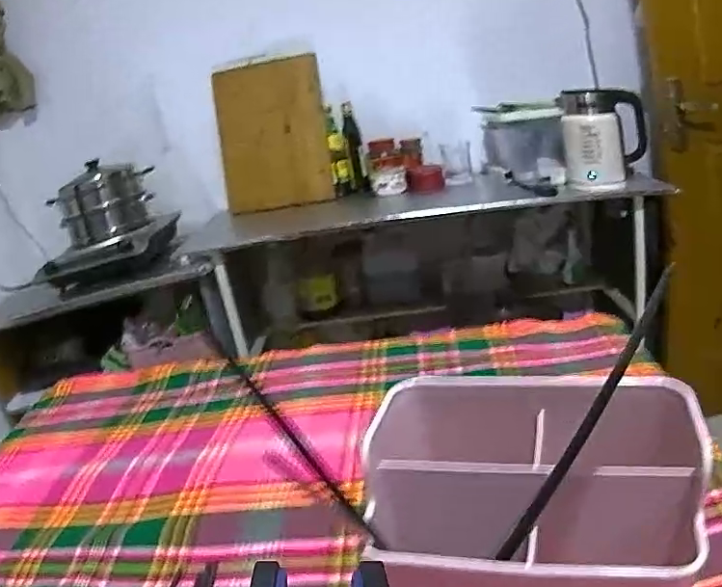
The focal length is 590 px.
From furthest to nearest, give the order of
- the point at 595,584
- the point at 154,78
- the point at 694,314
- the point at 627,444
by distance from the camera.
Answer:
the point at 154,78 > the point at 694,314 > the point at 627,444 > the point at 595,584

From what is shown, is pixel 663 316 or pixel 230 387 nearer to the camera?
pixel 230 387

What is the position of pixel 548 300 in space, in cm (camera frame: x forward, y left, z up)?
(156.5, -50.5, -0.3)

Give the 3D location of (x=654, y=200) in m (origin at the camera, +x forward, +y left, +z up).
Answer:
(1.421, -0.762, 0.277)

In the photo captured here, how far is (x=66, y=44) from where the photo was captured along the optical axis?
157.7cm

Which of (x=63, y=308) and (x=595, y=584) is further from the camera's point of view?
(x=63, y=308)

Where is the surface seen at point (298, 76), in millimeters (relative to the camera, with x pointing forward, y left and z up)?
(1586, 161, 615)

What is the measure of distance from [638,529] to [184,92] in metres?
1.709

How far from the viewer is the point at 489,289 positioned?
5.388 ft

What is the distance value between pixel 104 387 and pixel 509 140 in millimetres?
1204

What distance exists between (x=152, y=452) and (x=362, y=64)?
1378mm

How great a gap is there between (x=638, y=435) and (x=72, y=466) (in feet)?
1.698

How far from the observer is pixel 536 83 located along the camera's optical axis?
5.340 ft

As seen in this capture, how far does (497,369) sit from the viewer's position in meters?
0.588

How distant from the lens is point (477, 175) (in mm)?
1658

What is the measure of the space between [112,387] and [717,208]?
4.810ft

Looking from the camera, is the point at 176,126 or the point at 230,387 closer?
the point at 230,387

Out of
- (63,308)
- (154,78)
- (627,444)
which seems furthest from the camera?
(154,78)

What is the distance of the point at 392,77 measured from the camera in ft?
5.364

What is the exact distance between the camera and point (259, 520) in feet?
1.338

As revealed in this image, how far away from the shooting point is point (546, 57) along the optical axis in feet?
5.264

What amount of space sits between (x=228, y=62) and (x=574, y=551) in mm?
1665

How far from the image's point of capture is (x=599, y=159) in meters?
1.251
